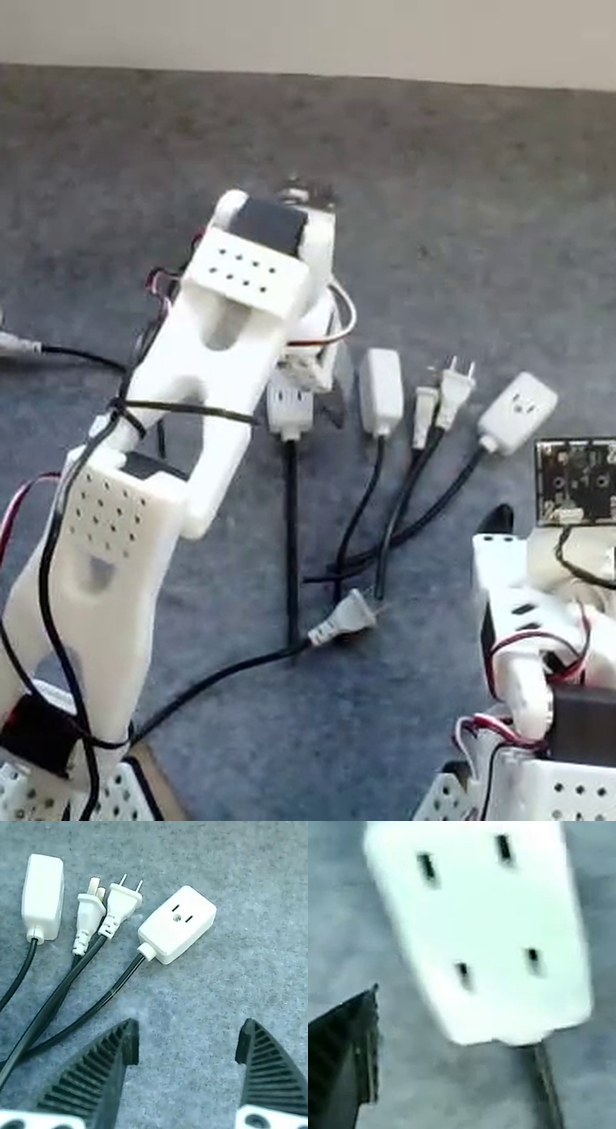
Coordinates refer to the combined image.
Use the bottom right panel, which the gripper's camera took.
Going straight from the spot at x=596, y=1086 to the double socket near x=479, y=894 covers 59 mm.
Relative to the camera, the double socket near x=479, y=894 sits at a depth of 116 mm.
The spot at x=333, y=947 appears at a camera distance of 137 mm.
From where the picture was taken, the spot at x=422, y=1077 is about 156 mm away.
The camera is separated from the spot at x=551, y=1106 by 159 mm.
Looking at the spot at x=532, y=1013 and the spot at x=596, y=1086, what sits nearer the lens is the spot at x=532, y=1013.
